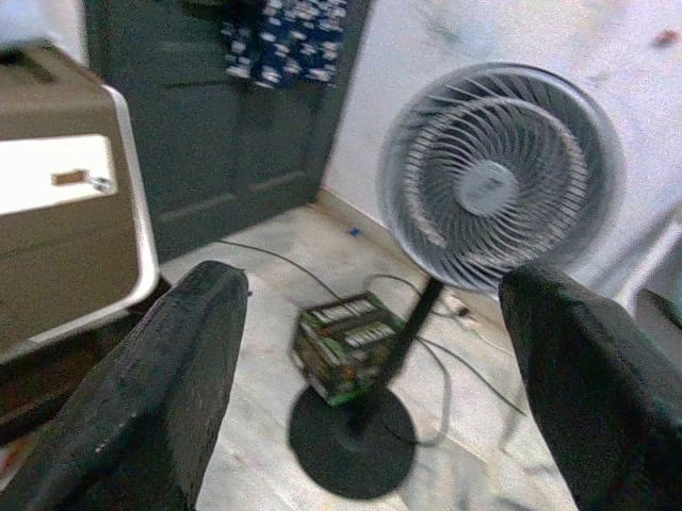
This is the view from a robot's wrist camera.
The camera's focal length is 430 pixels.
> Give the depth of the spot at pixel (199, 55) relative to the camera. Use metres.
Around 0.943 m.
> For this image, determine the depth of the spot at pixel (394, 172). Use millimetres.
535 mm from the camera.
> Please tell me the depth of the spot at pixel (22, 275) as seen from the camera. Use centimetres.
Close to 35.3 cm.
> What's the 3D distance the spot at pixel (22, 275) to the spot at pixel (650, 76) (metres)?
~1.186 m
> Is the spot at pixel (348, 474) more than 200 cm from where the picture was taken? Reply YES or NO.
NO
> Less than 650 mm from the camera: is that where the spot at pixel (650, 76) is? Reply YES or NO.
NO
